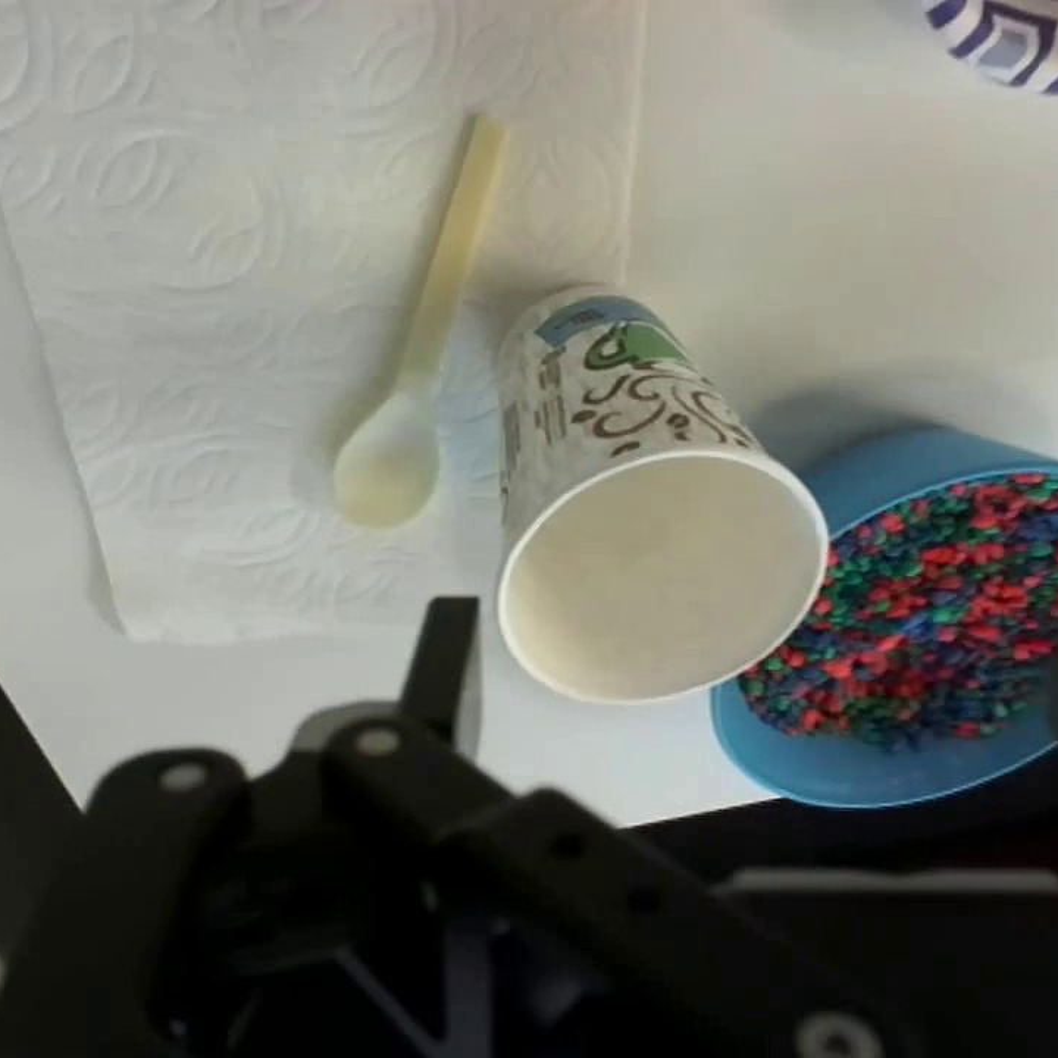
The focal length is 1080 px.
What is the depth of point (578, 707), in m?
0.477
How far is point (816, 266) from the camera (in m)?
0.354
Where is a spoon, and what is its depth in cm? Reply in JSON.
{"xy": [434, 315], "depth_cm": 33.6}
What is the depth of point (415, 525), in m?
0.393
